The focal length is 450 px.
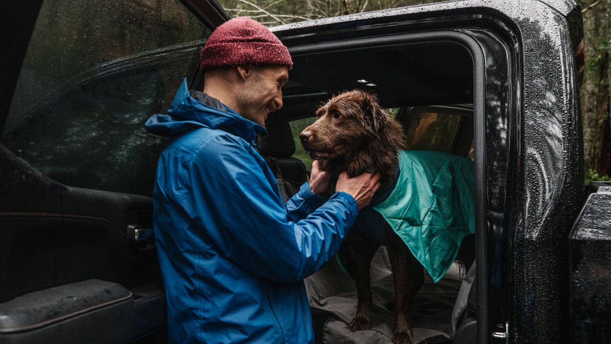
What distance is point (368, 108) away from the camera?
2.81 m

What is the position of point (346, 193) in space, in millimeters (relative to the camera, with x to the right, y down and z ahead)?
(189, 98, 2049)

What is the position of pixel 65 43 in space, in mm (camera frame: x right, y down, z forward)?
(-663, -356, 1238)

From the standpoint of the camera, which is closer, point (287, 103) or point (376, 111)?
point (376, 111)

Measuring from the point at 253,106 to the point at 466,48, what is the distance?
0.87 metres

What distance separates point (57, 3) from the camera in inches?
46.3

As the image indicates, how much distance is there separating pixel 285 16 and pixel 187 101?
29.2ft

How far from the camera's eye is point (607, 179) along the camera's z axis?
900 cm

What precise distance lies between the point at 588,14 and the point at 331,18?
11782mm

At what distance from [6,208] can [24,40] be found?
15.8 inches

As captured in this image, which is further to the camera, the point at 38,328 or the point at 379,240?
the point at 379,240

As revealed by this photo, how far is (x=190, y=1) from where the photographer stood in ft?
5.78

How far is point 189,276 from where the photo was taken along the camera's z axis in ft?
5.08

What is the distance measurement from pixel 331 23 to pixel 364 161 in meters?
0.91

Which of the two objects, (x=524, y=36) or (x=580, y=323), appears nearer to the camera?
(x=580, y=323)

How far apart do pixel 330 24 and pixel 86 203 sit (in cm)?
131

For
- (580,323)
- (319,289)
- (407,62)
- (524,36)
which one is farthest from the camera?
(319,289)

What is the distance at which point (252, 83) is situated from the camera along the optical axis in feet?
5.88

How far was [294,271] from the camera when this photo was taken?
156 centimetres

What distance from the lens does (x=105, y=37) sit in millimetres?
1404

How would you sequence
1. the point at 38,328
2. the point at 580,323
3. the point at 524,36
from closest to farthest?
the point at 38,328
the point at 580,323
the point at 524,36

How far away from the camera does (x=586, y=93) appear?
10656mm

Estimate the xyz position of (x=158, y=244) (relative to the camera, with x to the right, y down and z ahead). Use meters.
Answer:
(-0.55, 0.27, 1.67)
